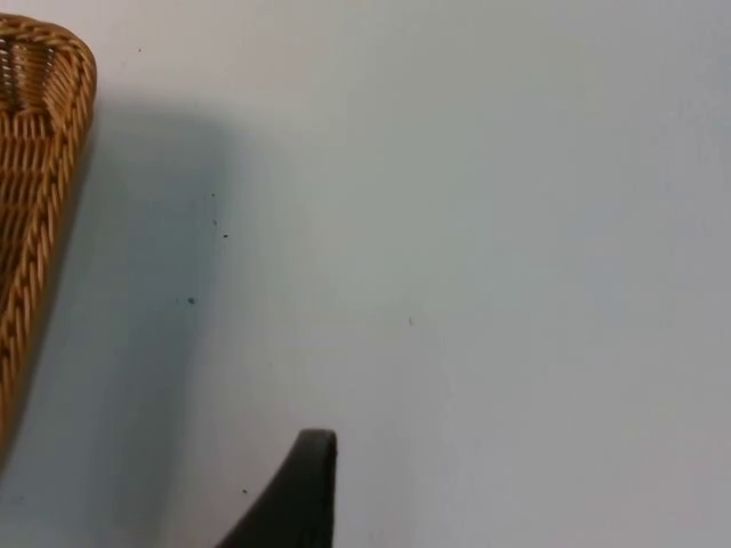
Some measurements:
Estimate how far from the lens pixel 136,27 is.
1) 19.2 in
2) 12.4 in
1
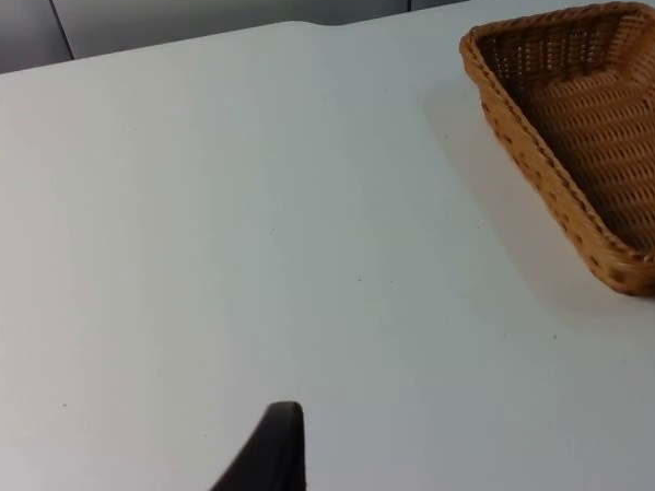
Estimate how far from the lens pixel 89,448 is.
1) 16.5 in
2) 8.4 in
1
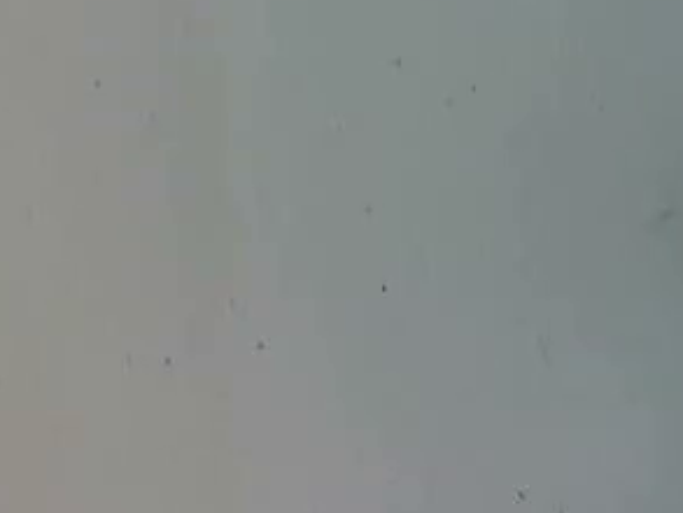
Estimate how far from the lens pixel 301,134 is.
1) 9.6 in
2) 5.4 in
1
